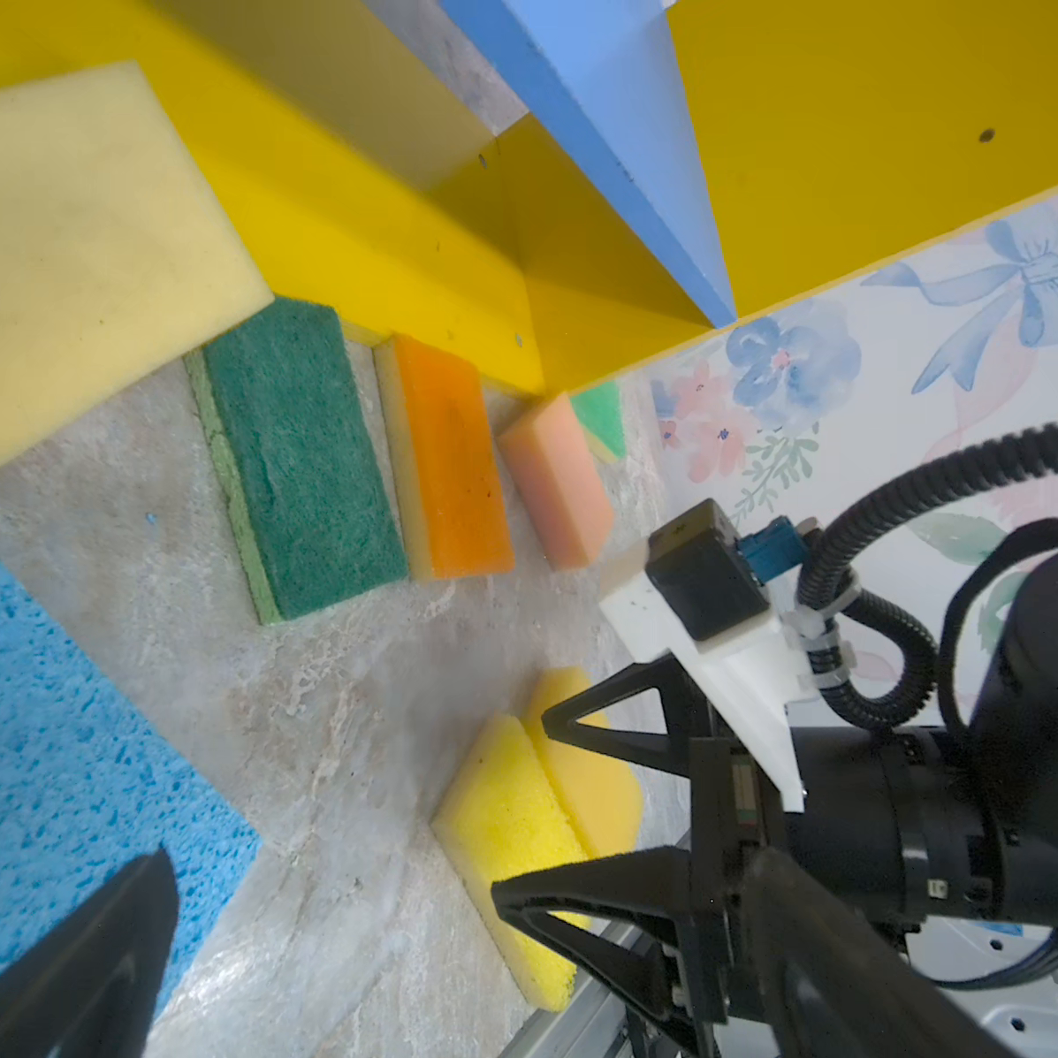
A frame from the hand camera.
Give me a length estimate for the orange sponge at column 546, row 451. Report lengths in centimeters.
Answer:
10.5 centimeters
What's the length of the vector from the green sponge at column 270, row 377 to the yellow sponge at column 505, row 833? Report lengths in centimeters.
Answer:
21.6 centimeters
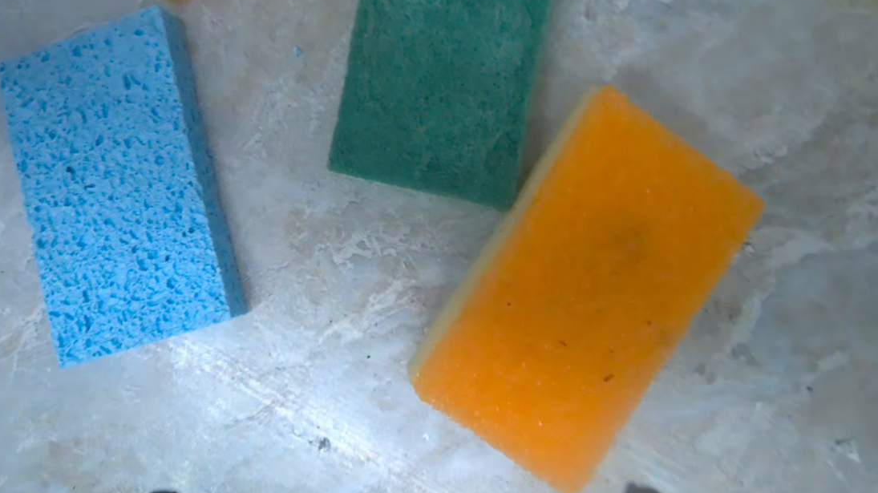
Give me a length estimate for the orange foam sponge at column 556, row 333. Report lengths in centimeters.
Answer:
11.5 centimeters
